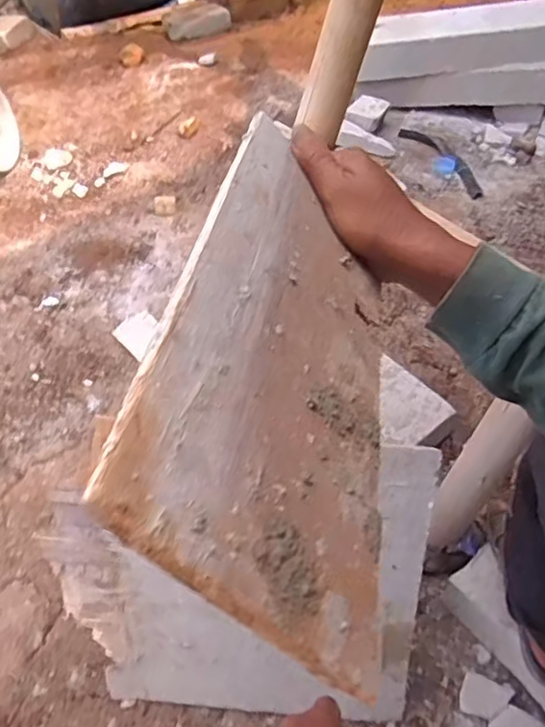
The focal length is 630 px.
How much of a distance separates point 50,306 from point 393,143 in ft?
3.478

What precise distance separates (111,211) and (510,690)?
1406 mm

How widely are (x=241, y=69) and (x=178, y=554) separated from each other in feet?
7.808

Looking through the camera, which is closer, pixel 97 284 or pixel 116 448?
pixel 116 448

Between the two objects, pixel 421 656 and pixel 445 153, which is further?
pixel 445 153

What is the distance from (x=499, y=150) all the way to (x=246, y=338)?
69.47 inches

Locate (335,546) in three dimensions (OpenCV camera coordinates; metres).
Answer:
(0.027, 0.077, 0.269)

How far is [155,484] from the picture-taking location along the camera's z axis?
202mm

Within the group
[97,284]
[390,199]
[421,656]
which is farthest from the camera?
[97,284]

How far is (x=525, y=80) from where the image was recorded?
1788 millimetres

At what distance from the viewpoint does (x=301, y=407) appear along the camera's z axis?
29.5 centimetres

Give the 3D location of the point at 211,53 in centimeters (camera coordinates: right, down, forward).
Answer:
(-23.5, -120.2, 243.9)

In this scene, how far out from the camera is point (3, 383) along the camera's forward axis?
1.286 metres

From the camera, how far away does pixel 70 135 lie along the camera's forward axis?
6.584 feet

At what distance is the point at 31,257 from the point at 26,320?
0.233 meters

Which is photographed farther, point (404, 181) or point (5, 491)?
point (404, 181)

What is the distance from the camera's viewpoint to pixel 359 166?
0.425m

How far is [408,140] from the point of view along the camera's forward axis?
1816mm

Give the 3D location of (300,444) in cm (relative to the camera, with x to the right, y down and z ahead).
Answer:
(1.2, 3.6, 28.1)

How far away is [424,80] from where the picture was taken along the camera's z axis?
1860 mm

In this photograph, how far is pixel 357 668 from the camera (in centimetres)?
24.1

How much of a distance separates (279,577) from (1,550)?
0.938m

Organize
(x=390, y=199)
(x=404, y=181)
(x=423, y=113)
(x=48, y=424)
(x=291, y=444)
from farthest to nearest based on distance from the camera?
(x=423, y=113) → (x=404, y=181) → (x=48, y=424) → (x=390, y=199) → (x=291, y=444)
